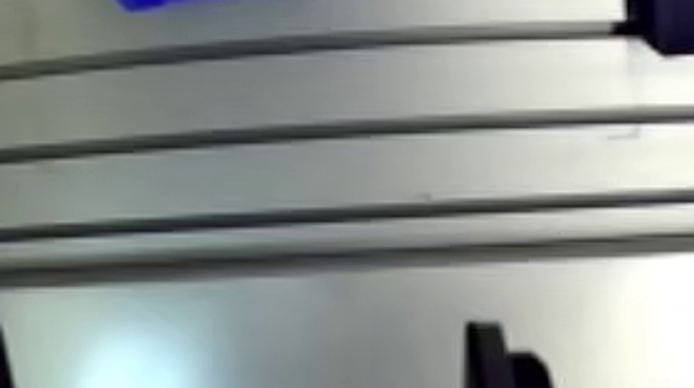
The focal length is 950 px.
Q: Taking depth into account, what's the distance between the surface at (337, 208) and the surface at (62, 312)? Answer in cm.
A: 18.2 cm.
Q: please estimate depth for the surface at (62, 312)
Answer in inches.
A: 22.1 in.
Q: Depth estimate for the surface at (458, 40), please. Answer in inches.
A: 20.1 in.
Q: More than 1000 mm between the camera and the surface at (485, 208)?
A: No.
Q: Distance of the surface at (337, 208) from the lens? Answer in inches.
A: 21.5 in.
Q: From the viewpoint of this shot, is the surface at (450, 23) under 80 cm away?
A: Yes.
